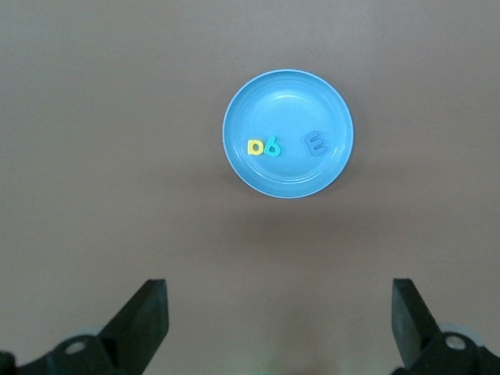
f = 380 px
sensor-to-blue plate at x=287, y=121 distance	59 cm
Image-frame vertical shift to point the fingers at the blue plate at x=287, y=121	up
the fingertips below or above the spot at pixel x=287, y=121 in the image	below
